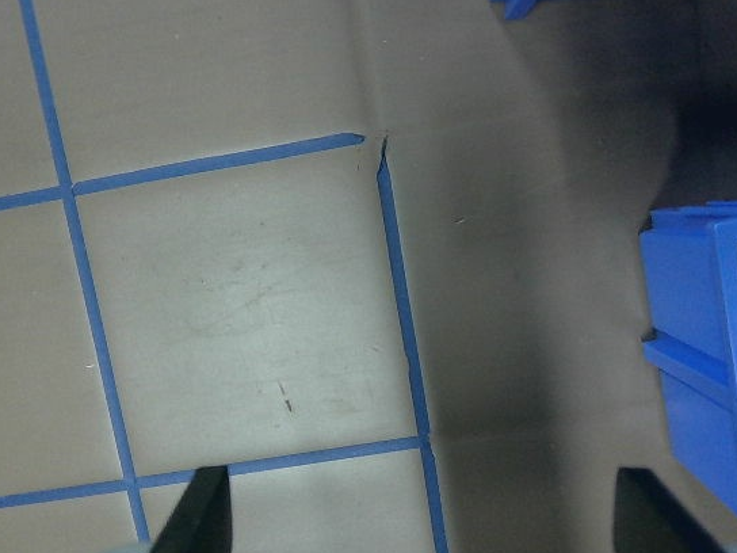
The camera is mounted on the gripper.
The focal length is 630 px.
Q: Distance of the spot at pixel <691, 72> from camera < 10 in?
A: No
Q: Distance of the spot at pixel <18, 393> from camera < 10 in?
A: No
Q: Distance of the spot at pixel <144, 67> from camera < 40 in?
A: Yes
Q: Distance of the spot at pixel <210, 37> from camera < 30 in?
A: Yes
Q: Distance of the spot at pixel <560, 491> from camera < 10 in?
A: No
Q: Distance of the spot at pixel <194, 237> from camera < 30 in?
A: Yes
